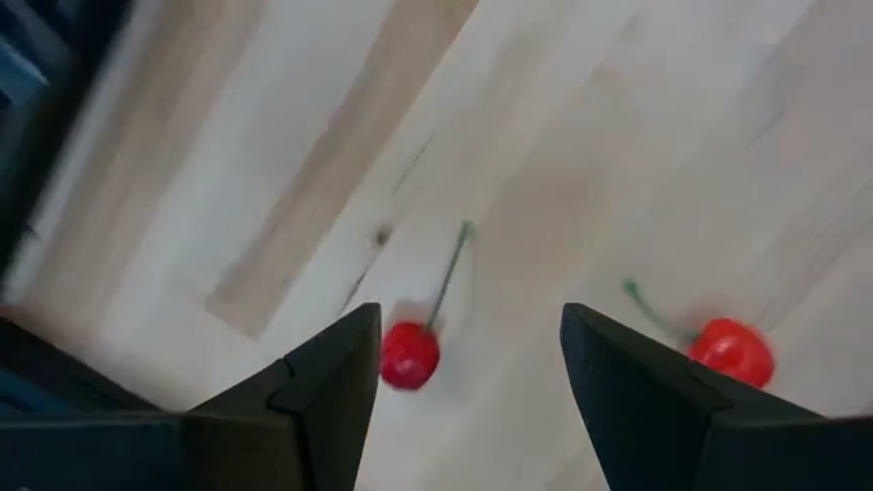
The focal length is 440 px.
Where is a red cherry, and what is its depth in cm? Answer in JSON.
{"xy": [411, 345], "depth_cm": 15.5}
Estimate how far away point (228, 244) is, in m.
0.162
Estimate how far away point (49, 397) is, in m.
0.162
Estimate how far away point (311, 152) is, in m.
0.153
